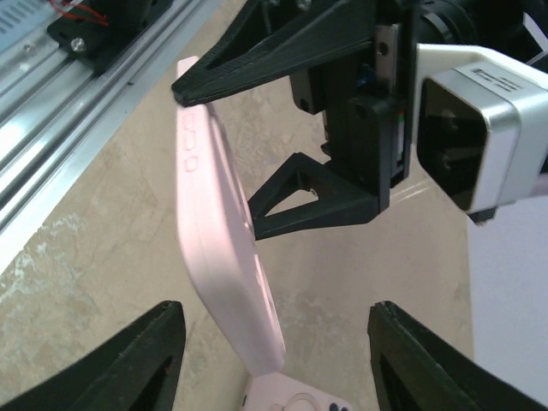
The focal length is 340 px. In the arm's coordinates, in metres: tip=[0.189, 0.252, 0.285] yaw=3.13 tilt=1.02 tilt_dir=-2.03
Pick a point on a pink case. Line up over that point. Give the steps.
Pink case: pixel (214, 218)
Spot straight below the gripper: (272, 320)
Gap right in the picture ≈ -0.028 m
Gap up in the picture ≈ 0.021 m
Picture right, in the arm's axes = (cos(yaw), sin(yaw)) = (cos(3.13), sin(3.13)) = (-1.000, 0.012)
Picture up, in the arm's axes = (-sin(yaw), cos(yaw)) = (-0.012, -1.000)
Move = gap right * picture right + gap up * picture up = -0.028 * (-1.000, 0.012) + 0.021 * (-0.012, -1.000) = (0.028, -0.021) m
Target = tip + move = (0.189, 0.252) + (0.028, -0.021) = (0.217, 0.231) m
Length of the move = sqrt(0.028^2 + (-0.021)^2) = 0.035 m
Already lined up (within 0.02 m)? 0.035 >= 0.02, so no
